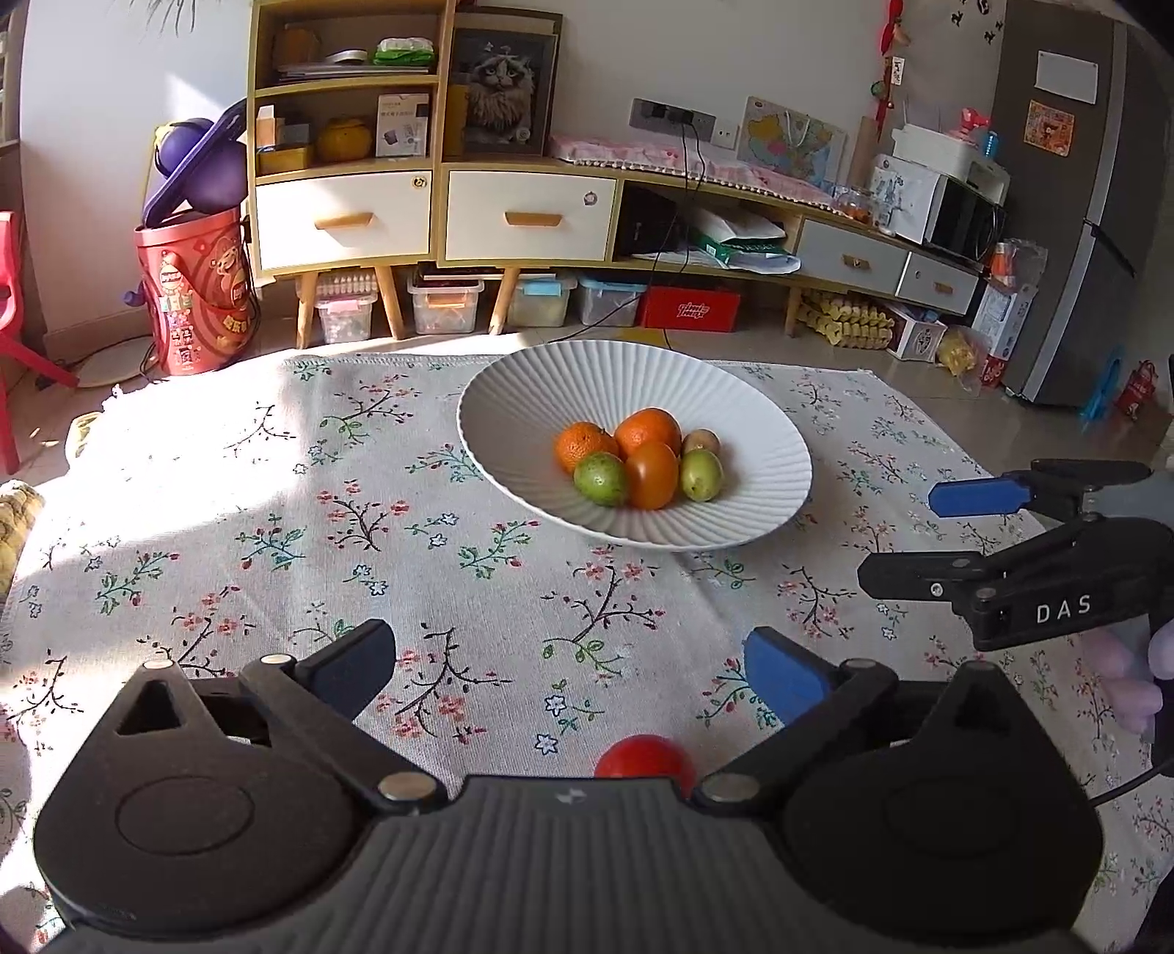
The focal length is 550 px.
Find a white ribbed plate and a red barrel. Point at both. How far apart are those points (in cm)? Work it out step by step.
White ribbed plate: pixel (507, 397), depth ~ 33.5 cm
Red barrel: pixel (195, 294), depth ~ 87.0 cm
Gap across the image ~ 81.9 cm
Depth gap = 87.0 - 33.5 = 53.5 cm
Distance = sqrt(gap across the image**2 + depth gap**2) = sqrt(81.9**2 + 53.5**2) = 97.8 cm
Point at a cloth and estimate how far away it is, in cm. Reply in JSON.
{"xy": [294, 514], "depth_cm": 27.1}
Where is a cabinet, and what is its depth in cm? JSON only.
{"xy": [441, 213], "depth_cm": 97.1}
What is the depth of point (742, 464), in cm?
32.6
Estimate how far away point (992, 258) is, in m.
1.405
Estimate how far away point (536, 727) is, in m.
0.205
